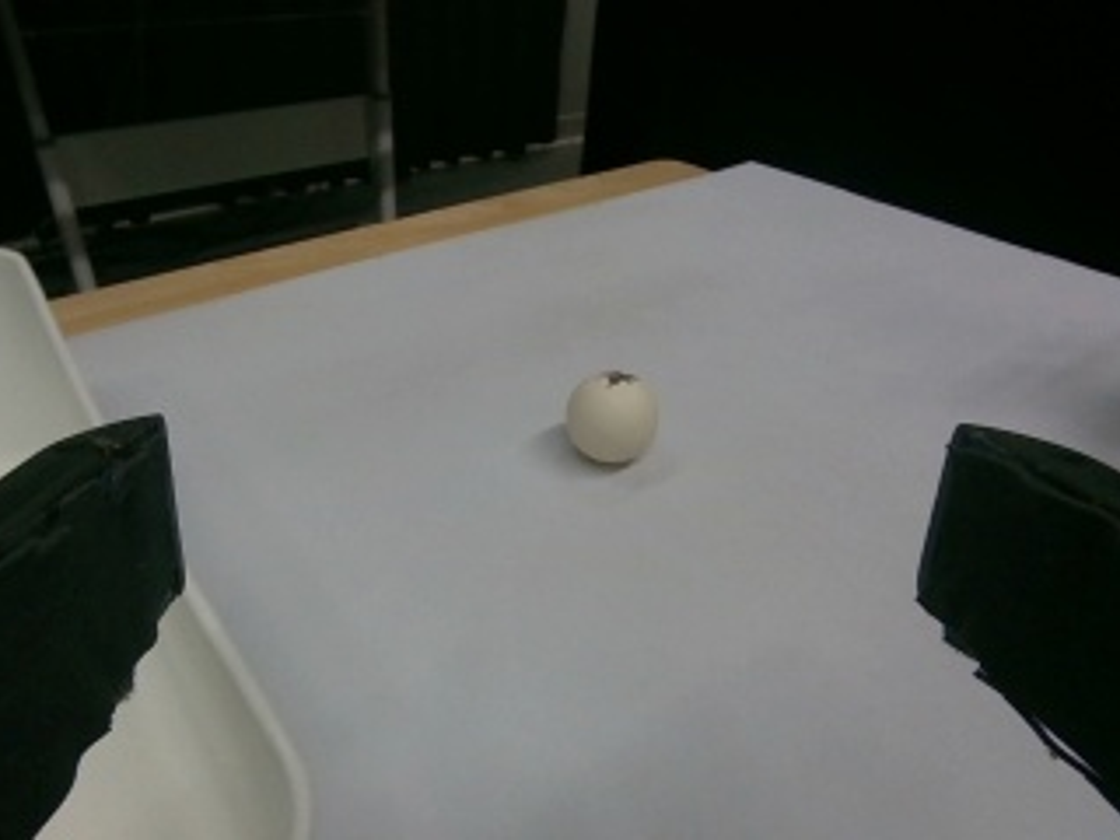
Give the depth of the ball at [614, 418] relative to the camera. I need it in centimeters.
31.8

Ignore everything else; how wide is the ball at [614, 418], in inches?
1.5

